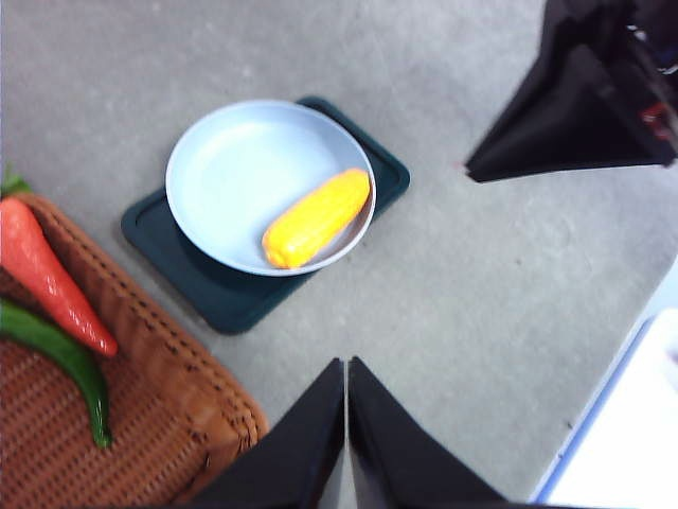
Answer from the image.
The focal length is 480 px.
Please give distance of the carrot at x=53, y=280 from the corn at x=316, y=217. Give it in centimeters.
roughly 22.2 centimeters
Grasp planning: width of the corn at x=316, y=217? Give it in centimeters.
About 5.1 centimeters across.
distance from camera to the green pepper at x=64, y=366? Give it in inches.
Around 14.4 inches.
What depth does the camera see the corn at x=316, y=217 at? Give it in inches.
The camera is 18.0 inches from the corn at x=316, y=217.
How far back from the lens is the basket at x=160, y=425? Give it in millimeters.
About 377 millimeters.
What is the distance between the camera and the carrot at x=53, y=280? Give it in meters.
Somewhere near 0.378 meters.
